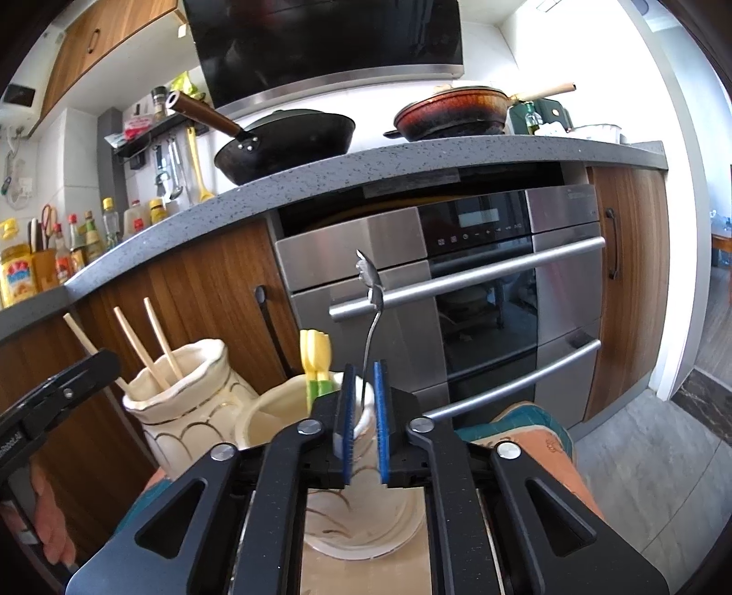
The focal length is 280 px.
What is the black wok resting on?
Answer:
The black wok is on the grey speckled countertop.
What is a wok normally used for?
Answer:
A wok is normally used for frying and stir-frying food.
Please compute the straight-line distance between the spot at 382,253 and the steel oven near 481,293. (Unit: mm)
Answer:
About 170 millimetres
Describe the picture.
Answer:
A black gripper is in front of cream ceramic pots holding utensils, in a kitchen with wooden cabinets, a built-in steel appliance and pans on a grey counter.
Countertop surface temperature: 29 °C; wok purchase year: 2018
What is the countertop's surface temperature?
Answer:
The countertop's surface temperature is 29 °C.
